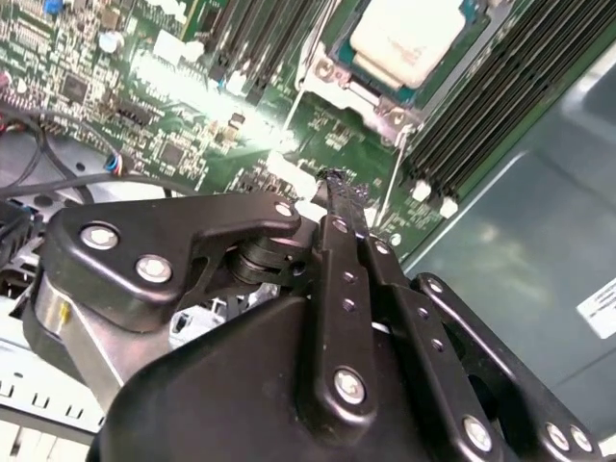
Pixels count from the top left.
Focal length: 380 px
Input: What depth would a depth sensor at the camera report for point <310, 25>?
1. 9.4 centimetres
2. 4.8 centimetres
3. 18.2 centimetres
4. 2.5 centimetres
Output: 3. 18.2 centimetres
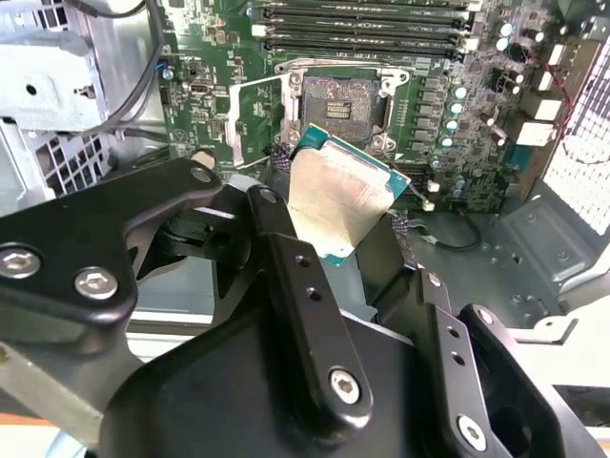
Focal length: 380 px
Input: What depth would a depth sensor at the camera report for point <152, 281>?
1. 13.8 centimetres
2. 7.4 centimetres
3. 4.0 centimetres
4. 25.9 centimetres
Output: 4. 25.9 centimetres
